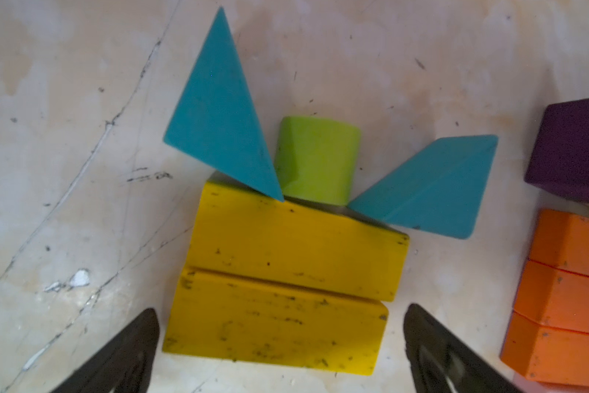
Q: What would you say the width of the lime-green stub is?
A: about 1.3 inches
